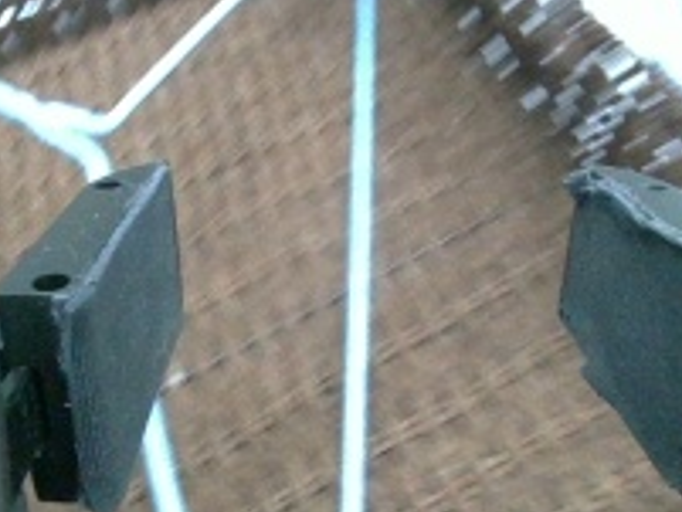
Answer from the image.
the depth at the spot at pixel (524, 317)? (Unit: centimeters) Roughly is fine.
Around 26 centimeters
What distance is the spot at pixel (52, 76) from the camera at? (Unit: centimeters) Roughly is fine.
Around 31 centimeters
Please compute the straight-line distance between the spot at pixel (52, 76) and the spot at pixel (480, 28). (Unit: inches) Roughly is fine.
Around 7 inches
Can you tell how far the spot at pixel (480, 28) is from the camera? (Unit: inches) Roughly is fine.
Around 12 inches
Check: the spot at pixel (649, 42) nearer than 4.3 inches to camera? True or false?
False
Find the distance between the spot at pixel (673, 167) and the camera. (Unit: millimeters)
Around 247 millimeters
